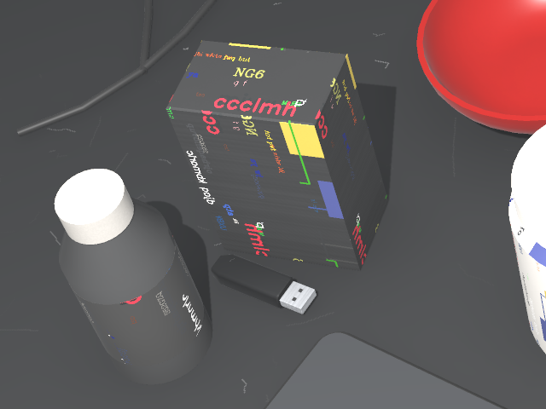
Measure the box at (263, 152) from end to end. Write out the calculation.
True size ≈ 9.2 cm
Opposite edges: (181, 145), (377, 164)
Apparent size = √((377 - 181)² + (164 - 145)²) = 197 px
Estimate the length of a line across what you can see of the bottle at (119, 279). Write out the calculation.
True size ≈ 4.7 cm
Opposite edges: (79, 300), (179, 250)
Apparent size = √((179 - 79)² + (300 - 250)²) = 112 px
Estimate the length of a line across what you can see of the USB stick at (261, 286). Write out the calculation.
True size ≈ 1.4 cm
Opposite edges: (257, 298), (268, 269)
Apparent size = √((268 - 257)² + (298 - 269)²) = 31 px
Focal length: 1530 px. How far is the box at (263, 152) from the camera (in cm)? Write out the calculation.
Distance = focal length · true size / apparent size = 1530 · 9.2 / 197 = 71.5 cm
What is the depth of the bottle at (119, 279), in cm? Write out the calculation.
Distance = focal length · true size / apparent size = 1530 · 4.7 / 112 = 64.2 cm
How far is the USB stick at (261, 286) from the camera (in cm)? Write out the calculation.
Distance = focal length · true size / apparent size = 1530 · 1.4 / 31 = 69.1 cm
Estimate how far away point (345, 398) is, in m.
0.647
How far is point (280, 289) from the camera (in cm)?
69.1
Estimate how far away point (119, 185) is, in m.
0.626
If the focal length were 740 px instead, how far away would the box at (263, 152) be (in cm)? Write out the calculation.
Distance = focal length · true size / apparent size = 740 · 9.2 / 197 = 34.6 cm
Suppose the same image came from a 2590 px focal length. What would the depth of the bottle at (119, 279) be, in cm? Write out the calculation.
Distance = focal length · true size / apparent size = 2590 · 4.7 / 112 = 108.7 cm
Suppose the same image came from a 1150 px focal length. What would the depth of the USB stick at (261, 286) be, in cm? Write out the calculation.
Distance = focal length · true size / apparent size = 1150 · 1.4 / 31 = 51.9 cm
